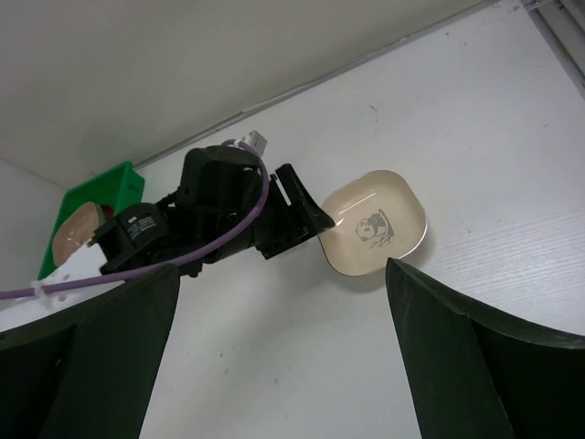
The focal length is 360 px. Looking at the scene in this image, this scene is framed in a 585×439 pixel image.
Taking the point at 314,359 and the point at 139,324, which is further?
the point at 314,359

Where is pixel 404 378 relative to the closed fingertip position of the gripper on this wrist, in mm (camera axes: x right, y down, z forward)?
(133, 162, 269)

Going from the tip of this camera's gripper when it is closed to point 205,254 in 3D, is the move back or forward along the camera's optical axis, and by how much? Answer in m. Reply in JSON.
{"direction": "forward", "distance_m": 0.189}

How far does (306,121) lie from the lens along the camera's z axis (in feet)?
2.25

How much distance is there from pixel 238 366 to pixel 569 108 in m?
0.57

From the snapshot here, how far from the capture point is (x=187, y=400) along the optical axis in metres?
0.55

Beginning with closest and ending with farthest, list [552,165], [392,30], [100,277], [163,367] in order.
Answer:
1. [100,277]
2. [552,165]
3. [163,367]
4. [392,30]

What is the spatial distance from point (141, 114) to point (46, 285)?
23.49 inches

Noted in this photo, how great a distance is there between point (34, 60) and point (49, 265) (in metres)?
0.44

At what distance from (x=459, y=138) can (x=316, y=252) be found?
0.868 feet

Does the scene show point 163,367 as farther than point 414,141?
Yes

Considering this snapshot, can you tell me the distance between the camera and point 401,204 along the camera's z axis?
50.7cm

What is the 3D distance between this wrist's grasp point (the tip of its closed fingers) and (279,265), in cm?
42.8

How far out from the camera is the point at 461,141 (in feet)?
1.68

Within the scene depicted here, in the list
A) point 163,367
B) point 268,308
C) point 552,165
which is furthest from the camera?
point 163,367

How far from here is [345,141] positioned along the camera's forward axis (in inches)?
24.33

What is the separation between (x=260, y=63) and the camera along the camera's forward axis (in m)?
0.71

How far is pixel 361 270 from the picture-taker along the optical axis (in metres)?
0.49

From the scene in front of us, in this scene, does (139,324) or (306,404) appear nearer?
(139,324)

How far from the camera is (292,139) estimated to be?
68.4cm

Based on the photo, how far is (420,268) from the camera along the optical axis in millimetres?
464

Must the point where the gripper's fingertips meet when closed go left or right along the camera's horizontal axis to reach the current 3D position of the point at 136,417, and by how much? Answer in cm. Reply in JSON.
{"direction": "left", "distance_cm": 4.3}

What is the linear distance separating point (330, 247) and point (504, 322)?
43.7cm

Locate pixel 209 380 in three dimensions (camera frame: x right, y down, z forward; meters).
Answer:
(-0.128, 0.239, 0.545)

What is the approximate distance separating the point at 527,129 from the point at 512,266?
0.19m

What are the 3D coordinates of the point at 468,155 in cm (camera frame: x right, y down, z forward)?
(24.1, -9.3, 49.7)

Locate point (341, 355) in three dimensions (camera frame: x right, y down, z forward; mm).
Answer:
(61, 172, 465)
